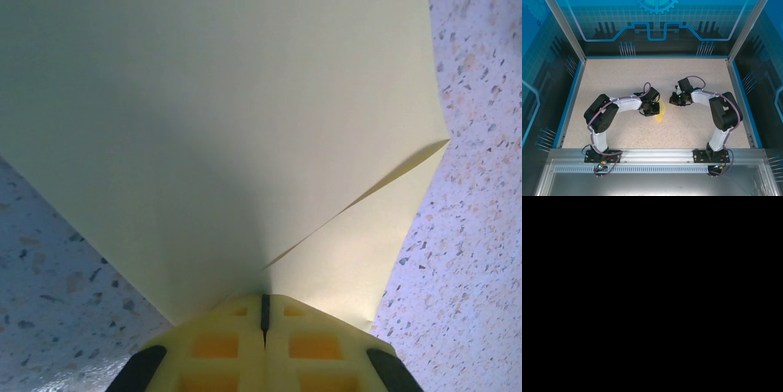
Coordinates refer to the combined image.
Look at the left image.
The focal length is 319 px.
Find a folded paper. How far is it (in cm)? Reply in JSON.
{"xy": [229, 122], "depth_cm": 7.0}
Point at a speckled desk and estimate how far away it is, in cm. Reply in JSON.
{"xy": [49, 278], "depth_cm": 6.6}
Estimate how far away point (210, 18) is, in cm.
6.1
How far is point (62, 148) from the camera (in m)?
0.059
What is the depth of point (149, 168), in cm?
6.6
